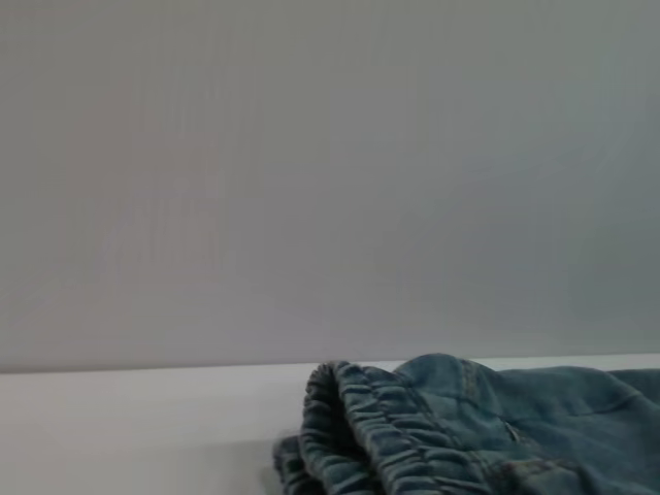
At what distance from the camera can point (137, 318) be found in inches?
13.28

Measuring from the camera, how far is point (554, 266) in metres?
0.420

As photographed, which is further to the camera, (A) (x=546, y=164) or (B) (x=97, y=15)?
(A) (x=546, y=164)

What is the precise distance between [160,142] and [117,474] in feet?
0.499

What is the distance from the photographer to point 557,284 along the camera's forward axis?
0.428m

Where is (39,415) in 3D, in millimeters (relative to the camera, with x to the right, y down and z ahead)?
(-135, 78, 301)

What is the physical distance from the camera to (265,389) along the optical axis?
1.162ft

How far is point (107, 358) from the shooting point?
13.48 inches

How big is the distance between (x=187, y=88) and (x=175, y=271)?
96 millimetres

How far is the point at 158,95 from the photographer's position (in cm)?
29.2

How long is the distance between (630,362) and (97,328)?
0.376 m

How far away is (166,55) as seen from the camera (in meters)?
0.285

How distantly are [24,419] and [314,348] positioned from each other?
0.529 ft

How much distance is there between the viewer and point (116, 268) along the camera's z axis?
1.054 feet

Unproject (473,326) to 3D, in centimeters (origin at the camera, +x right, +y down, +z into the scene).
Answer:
(10.0, 5.0, 42.1)

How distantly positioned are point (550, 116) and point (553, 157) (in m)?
0.027

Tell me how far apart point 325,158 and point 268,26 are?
0.236 ft

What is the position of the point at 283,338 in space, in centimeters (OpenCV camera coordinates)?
(-2.5, 5.2, 37.4)

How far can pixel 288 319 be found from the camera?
0.369 m
